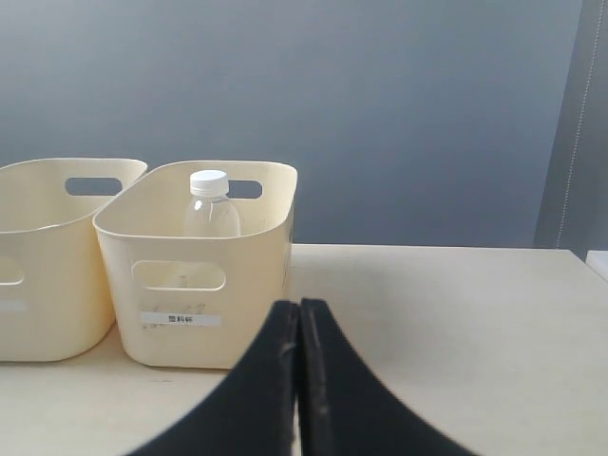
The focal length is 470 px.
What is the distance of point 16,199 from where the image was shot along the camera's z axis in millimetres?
590

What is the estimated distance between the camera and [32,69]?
3.118 ft

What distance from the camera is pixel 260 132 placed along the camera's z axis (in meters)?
1.00

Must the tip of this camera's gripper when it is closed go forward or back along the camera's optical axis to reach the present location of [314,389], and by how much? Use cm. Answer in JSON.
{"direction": "back", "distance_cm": 4.2}

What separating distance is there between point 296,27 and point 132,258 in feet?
2.23

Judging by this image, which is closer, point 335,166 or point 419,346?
point 419,346

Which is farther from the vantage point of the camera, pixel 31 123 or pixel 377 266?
pixel 31 123

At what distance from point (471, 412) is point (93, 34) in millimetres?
920

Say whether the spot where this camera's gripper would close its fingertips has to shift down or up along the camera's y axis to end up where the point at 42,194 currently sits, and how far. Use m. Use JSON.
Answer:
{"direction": "up", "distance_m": 0.050}

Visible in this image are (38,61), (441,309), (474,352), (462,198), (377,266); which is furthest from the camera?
(462,198)

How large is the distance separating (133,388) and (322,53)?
73.2cm

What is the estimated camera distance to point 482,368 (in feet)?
1.48

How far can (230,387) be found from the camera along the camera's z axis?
0.08 m

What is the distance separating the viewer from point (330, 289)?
0.59 meters

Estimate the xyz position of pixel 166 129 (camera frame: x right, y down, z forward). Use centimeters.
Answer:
(-28.9, -16.6, 99.8)

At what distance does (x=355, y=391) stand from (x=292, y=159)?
37.86 inches

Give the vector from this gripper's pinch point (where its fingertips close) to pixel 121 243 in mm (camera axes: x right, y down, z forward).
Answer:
(-150, -2, 270)

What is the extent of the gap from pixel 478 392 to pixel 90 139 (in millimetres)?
898

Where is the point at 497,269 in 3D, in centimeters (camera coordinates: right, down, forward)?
(26.4, 8.3, 63.8)

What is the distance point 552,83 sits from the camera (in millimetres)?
986

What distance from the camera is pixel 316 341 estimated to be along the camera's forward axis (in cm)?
9.4

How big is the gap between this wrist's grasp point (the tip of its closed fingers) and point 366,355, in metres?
0.37

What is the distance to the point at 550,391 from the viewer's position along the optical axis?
42.0cm

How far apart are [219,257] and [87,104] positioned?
2.441 ft

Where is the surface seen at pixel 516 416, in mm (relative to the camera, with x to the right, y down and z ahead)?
(178, 174, 393)

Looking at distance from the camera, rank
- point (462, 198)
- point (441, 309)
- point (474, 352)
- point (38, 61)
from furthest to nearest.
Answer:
point (462, 198)
point (38, 61)
point (441, 309)
point (474, 352)

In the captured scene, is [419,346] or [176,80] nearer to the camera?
[419,346]
